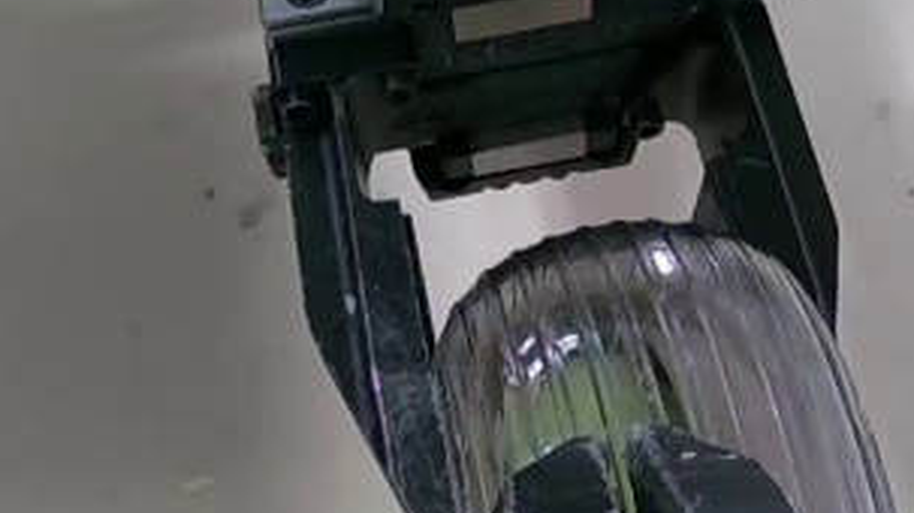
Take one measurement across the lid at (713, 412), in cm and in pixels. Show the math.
Physical size ~ 4.9 cm
Endpoints: (440, 346), (880, 453)
Size in the image = sqrt((880 - 440)**2 + (453 - 346)**2) = 453 px
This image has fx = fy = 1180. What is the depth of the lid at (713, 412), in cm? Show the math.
Depth = focal length * physical size / size in the image = 1180 * 4.9 / 453 = 12.8 cm
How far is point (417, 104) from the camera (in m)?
0.158
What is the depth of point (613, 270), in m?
0.126
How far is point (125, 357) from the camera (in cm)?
22.7
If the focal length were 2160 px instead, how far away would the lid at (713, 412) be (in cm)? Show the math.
Depth = focal length * physical size / size in the image = 2160 * 4.9 / 453 = 23.4 cm
